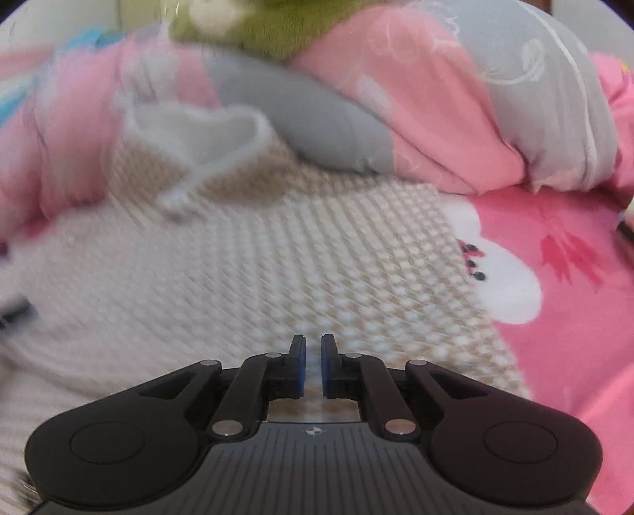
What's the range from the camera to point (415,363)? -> About 9.2 cm.
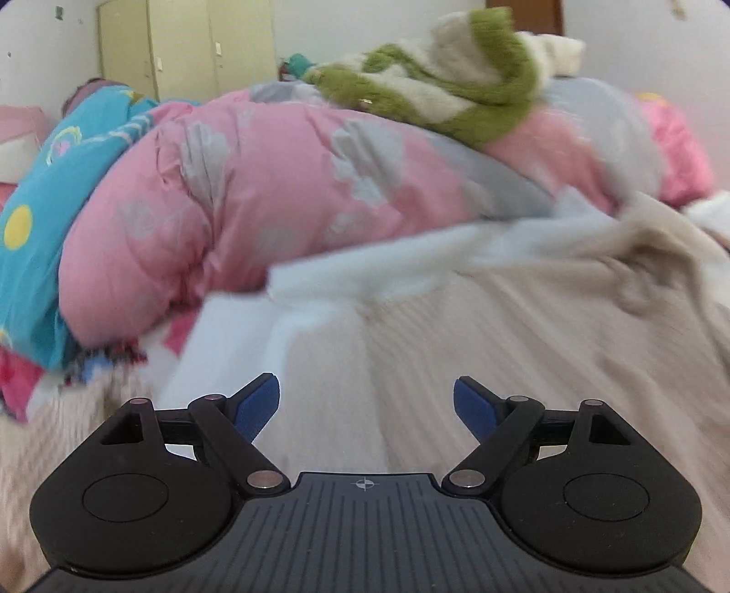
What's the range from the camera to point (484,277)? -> About 30.9 cm.
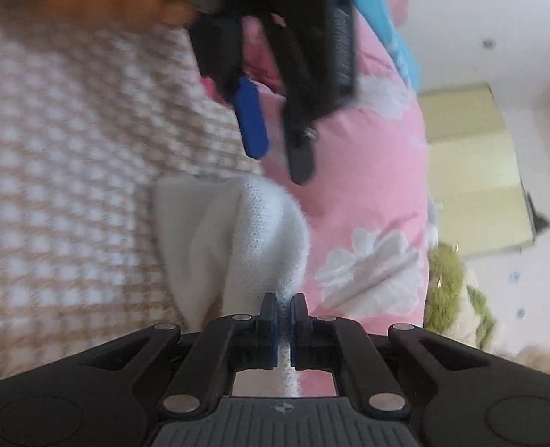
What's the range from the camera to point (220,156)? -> About 27.8 cm.
